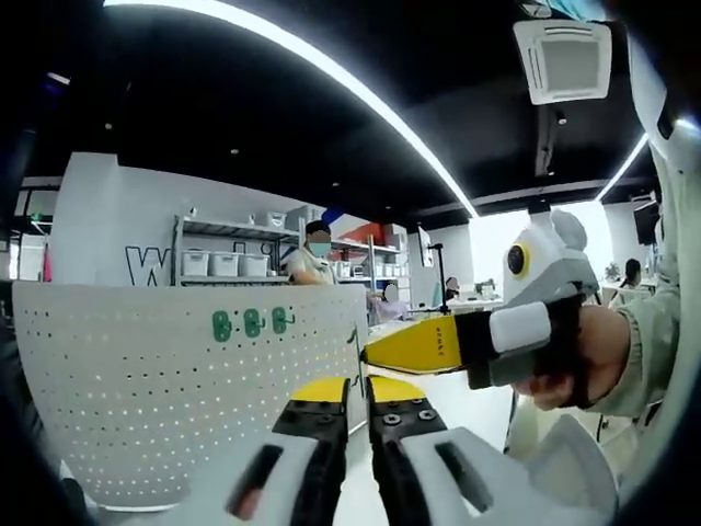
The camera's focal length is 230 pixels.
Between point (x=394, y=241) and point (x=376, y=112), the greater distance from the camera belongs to point (x=394, y=241).
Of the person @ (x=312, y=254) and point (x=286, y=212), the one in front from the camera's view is the person @ (x=312, y=254).
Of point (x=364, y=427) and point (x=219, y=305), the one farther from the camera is point (x=364, y=427).
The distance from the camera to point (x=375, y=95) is 1.49 m.
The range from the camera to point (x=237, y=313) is 0.30 m.
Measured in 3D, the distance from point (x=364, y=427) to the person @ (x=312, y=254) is 1.57 m.
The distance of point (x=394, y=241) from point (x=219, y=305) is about 4.91 m.
